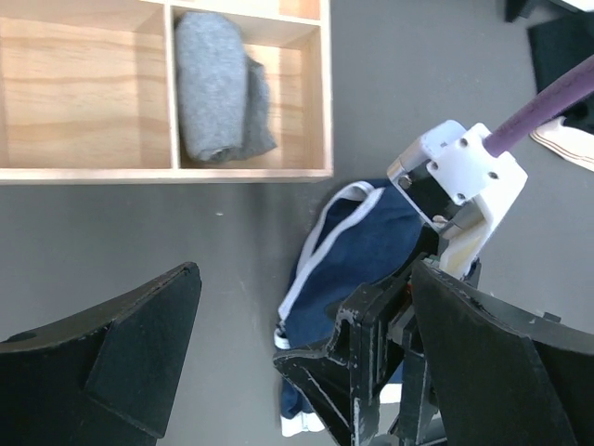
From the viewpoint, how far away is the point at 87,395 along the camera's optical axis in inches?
2.92

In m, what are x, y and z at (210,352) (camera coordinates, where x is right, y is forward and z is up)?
(-0.075, 0.297, -0.106)

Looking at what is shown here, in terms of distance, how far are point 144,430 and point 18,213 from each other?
0.225m

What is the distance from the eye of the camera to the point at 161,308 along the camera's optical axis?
0.110 metres

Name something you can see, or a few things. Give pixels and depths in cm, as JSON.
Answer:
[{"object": "grey rolled underwear", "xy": [218, 88], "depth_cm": 24.6}]

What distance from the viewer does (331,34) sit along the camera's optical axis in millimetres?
321

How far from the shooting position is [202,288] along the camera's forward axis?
0.293 m

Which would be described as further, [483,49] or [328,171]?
[483,49]

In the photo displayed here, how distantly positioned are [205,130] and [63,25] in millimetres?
128

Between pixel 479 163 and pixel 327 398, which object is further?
pixel 327 398

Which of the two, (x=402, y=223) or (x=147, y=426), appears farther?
(x=402, y=223)

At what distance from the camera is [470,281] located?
173 mm

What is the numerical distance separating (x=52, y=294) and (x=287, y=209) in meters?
0.187

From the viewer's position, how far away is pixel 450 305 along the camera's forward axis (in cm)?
10.8

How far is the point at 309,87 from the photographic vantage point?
29.4cm

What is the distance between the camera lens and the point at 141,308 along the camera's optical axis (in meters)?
0.098

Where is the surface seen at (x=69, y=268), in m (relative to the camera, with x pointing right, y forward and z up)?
(-0.169, 0.261, -0.032)

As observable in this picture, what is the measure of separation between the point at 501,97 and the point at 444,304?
1.190ft
